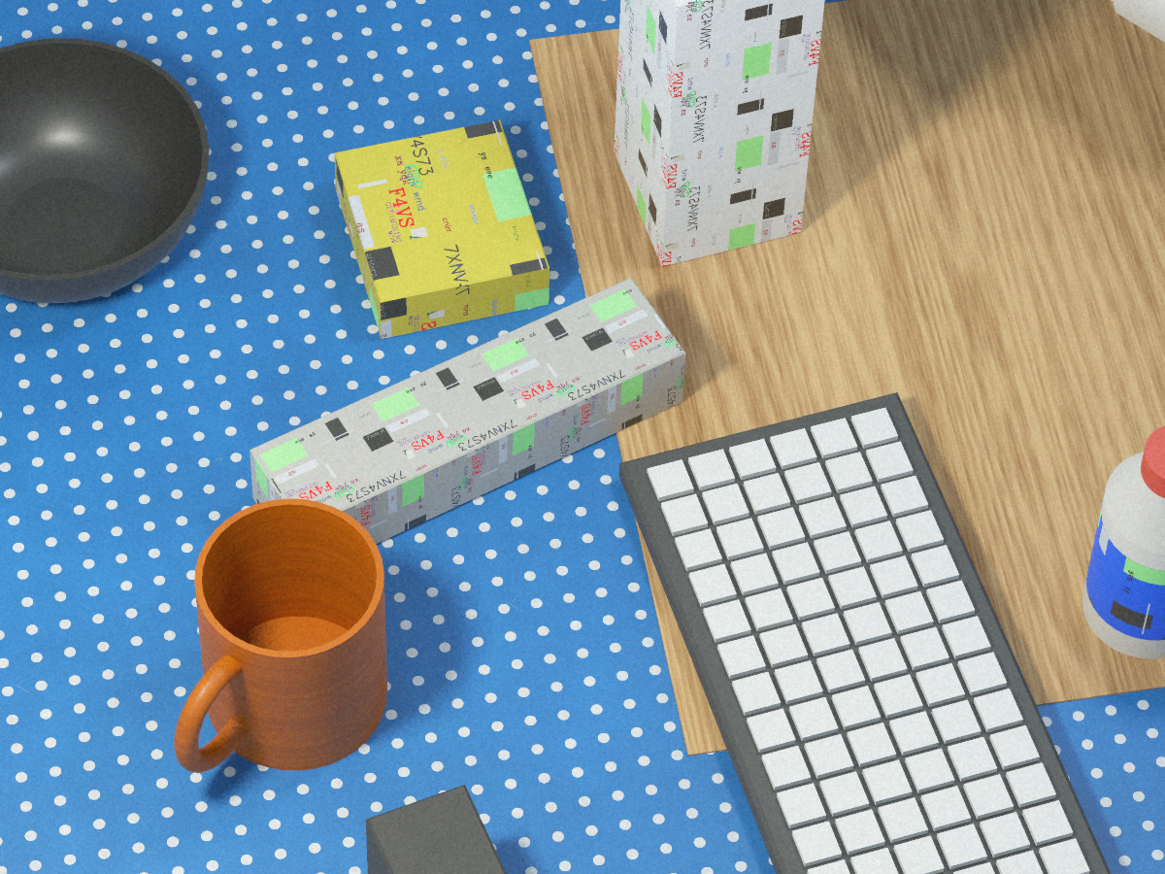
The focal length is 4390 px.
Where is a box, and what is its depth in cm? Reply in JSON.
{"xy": [482, 416], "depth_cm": 190.3}
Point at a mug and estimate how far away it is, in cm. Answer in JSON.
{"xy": [286, 604], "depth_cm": 187.7}
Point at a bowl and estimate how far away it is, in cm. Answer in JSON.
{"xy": [91, 168], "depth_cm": 202.1}
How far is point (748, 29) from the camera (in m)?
1.878
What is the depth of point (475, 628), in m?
1.888
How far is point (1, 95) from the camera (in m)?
2.010
